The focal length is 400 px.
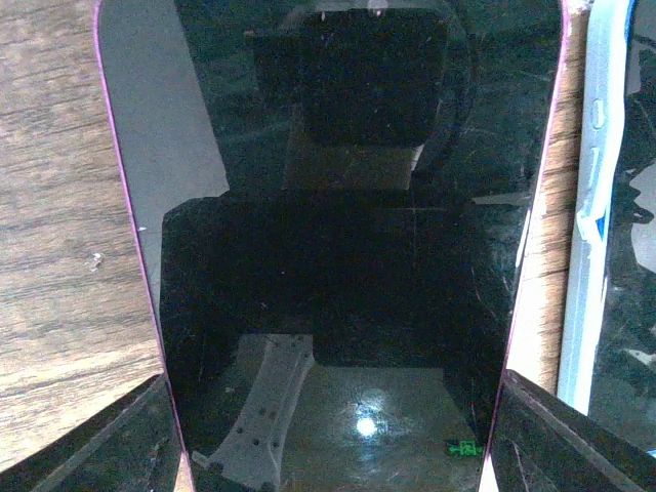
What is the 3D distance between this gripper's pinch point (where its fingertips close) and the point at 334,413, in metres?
0.014

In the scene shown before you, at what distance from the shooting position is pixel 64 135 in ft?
0.318

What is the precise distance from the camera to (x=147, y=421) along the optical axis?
71mm

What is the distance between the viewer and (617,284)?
114mm

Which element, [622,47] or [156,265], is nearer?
[156,265]

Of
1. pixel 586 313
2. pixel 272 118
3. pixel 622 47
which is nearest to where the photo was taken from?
pixel 272 118

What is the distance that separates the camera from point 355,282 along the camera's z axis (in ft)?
0.237

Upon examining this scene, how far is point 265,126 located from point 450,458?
0.076 metres

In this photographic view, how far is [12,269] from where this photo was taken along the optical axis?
0.341 feet

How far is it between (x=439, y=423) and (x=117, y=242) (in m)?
0.090

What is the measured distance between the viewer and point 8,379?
0.368ft

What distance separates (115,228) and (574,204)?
13.0 cm

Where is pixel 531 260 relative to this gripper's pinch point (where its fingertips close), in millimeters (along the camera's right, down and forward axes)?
(60, -31, 27)

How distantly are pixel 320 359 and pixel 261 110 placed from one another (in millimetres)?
46

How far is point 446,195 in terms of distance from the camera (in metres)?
0.067

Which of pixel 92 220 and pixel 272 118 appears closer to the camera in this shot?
pixel 272 118

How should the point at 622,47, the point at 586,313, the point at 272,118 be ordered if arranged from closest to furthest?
the point at 272,118
the point at 622,47
the point at 586,313

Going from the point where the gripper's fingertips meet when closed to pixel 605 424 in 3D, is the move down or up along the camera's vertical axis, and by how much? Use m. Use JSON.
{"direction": "down", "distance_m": 0.022}

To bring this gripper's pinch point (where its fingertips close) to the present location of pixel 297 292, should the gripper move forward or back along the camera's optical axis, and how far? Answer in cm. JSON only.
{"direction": "back", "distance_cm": 2.2}

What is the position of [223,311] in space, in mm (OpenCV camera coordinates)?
(-20, 11, 75)

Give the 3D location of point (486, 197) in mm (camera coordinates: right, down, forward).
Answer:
(26, -9, 67)

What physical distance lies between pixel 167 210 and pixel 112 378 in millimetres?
74

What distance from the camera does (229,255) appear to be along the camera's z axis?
71mm

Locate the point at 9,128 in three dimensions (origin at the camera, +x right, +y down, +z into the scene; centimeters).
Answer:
(-7.7, -2.9, 9.5)

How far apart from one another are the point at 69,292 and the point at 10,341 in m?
0.022

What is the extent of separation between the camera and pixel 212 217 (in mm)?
69

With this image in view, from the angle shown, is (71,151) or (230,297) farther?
(71,151)
